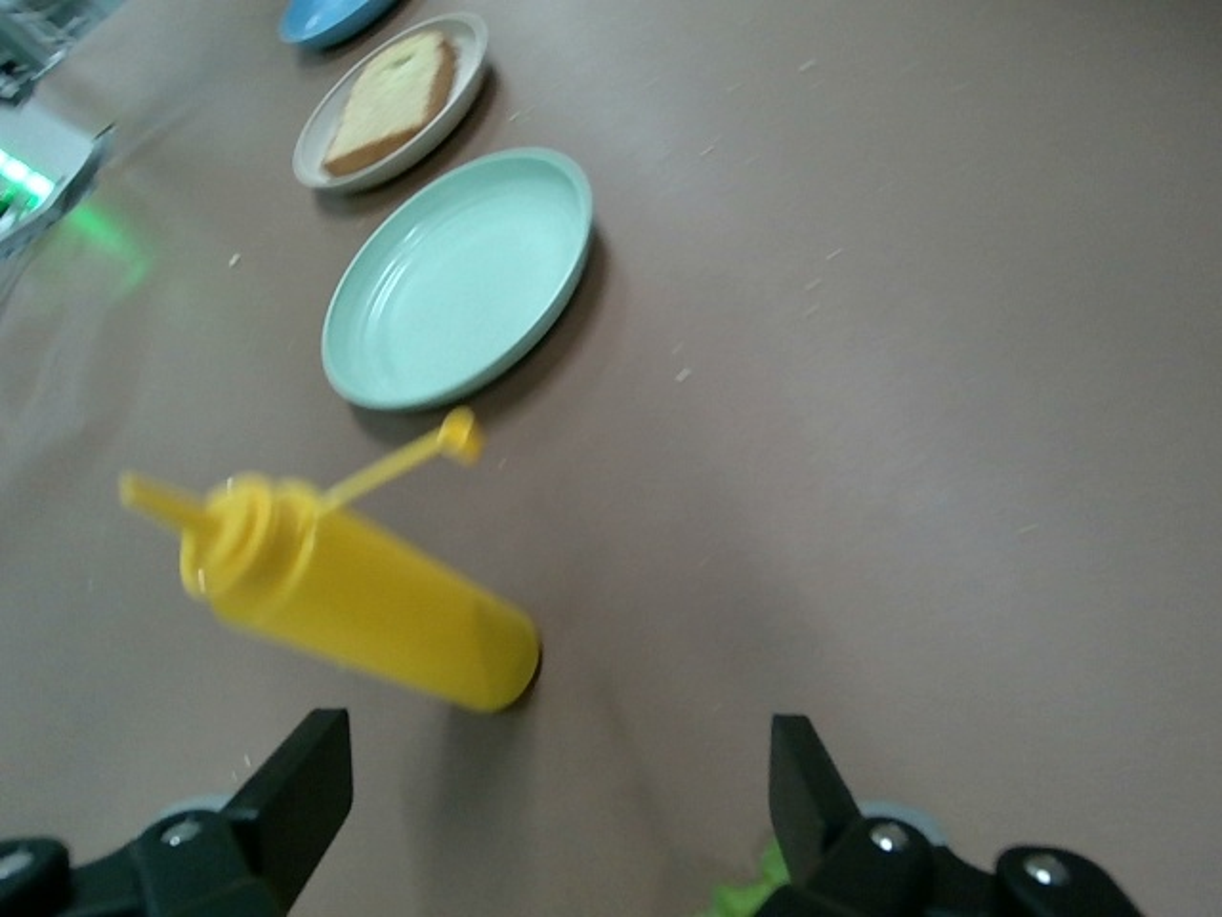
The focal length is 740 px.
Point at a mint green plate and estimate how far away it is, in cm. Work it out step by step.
Position in the image: (468, 272)
Edges: (345, 396), (578, 164)
Size in the image = sqrt((578 - 345)^2 + (396 - 164)^2) = 329 px
True size ≈ 19.9 cm
Distance from the camera = focal length * true size / size in the image = 740 * 19.9 / 329 = 44.8 cm
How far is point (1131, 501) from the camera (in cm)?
25.5
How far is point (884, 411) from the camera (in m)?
0.312
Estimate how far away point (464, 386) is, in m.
0.408
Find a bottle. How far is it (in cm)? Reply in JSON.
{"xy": [298, 572], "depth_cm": 23.0}
